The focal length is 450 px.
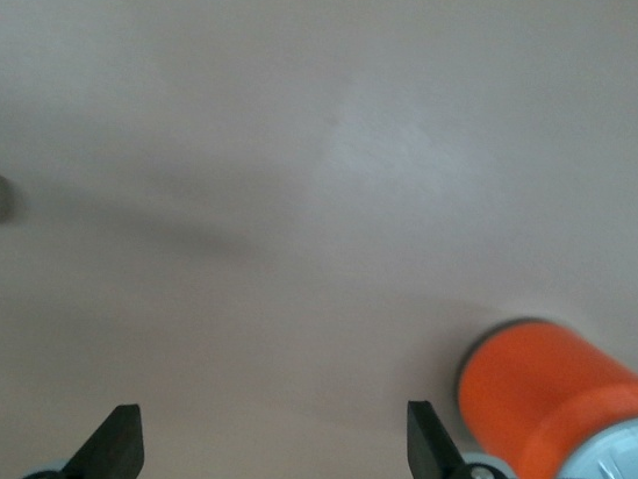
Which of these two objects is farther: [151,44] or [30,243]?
[30,243]

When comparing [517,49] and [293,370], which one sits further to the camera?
[293,370]

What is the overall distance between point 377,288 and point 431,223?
3.96 inches

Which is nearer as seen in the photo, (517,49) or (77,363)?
(517,49)

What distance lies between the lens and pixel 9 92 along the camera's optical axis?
48.2 cm

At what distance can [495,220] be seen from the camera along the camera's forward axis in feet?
1.756

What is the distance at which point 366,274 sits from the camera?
0.542m

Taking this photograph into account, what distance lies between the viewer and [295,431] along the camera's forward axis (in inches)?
22.76

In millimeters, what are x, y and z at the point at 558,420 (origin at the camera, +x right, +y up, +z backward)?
(212, -161, -400)

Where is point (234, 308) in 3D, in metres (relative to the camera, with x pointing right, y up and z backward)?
(-0.103, -0.084, -0.542)

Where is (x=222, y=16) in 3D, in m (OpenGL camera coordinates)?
(-0.103, 0.238, -0.478)

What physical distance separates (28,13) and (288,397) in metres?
0.527

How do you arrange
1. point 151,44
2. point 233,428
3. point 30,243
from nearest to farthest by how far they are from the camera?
point 151,44 < point 30,243 < point 233,428

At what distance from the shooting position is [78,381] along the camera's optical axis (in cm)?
55.1

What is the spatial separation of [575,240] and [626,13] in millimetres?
252

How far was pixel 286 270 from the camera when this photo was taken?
53.6cm

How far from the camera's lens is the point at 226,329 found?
547 mm

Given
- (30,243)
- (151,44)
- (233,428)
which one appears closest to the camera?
(151,44)

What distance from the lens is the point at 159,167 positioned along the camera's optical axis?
50.6 cm

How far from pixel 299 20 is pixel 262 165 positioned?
160 mm

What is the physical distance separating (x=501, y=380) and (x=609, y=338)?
192 mm

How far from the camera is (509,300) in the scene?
1.823ft

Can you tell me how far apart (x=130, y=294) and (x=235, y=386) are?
0.172 metres
